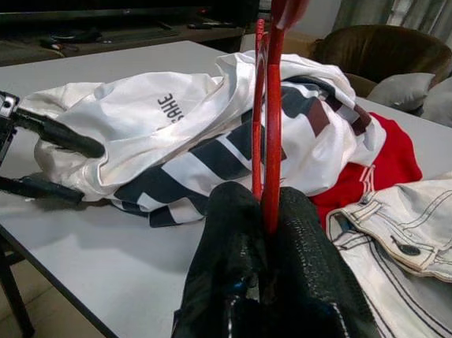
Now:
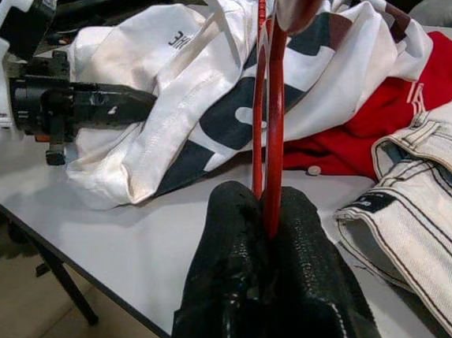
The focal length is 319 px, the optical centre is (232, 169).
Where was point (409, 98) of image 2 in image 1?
[362, 177]
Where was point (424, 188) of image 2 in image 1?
[361, 258]
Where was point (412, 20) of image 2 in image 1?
[372, 120]
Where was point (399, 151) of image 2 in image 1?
[348, 222]
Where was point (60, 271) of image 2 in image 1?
[5, 274]
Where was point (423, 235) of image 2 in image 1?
hidden
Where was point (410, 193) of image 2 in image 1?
[349, 261]
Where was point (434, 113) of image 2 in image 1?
[379, 194]
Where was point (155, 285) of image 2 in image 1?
[131, 311]
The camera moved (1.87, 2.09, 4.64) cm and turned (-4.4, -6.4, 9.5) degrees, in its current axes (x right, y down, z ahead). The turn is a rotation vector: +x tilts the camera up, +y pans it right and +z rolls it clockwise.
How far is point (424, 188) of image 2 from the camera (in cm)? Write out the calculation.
Match in image 1: (361, 258)
Lens distortion: small
With the camera's turn undone = (361, 258) rotated by (4.4, 6.4, -9.5) degrees = (414, 210)
Disparity in y = 210 - 188 = 22 px
Pixels from centre = 210 - 169 = 41 px
Depth = (focal length · move down - pixels from centre · move ahead) / disparity = (319 · 2.09 - 41 · 4.64) / 22 = (666.71 - 190.24) / 22 = 476.47 / 22 = 21.7 cm
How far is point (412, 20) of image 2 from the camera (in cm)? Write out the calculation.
Match in image 1: (372, 120)
Lens distortion: small
With the camera's turn undone = (372, 120) rotated by (4.4, 6.4, -9.5) degrees = (407, 64)
Disparity in y = 64 - 20 = 44 px
Pixels from centre = 64 - 169 = -105 px
Depth = (focal length · move down - pixels from centre · move ahead) / disparity = (319 · 2.09 - (-105) · 4.64) / 44 = (666.71 - (-487.2)) / 44 = 1153.91 / 44 = 26.2 cm
